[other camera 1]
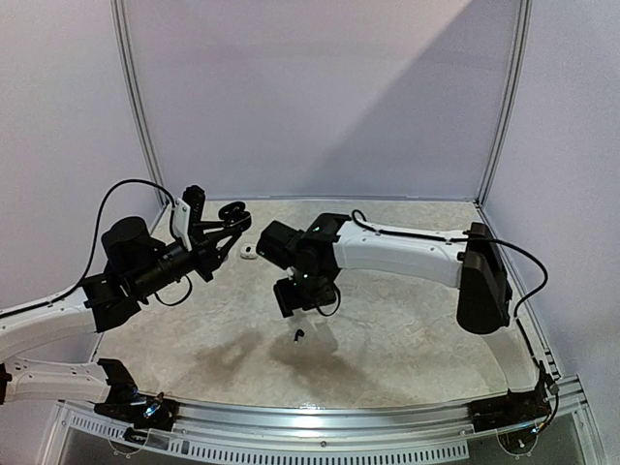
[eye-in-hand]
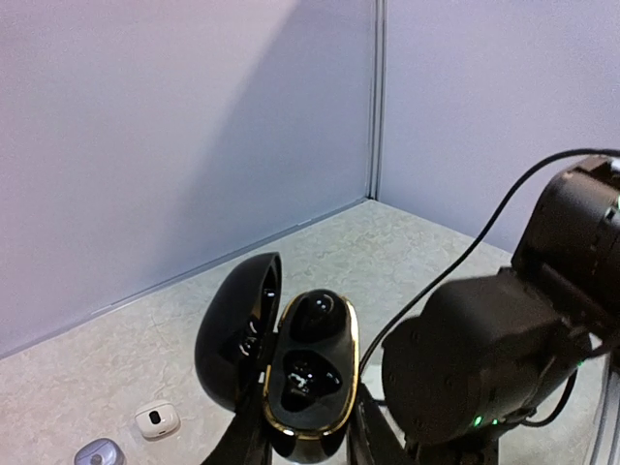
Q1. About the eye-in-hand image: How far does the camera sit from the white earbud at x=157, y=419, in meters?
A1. ~0.319 m

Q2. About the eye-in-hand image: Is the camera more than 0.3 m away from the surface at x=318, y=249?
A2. yes

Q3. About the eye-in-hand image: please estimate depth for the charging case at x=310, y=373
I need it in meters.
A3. ~0.076 m

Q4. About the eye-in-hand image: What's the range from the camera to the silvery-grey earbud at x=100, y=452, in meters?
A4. ~0.262 m

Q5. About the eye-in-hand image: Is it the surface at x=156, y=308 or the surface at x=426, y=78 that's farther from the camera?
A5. the surface at x=426, y=78

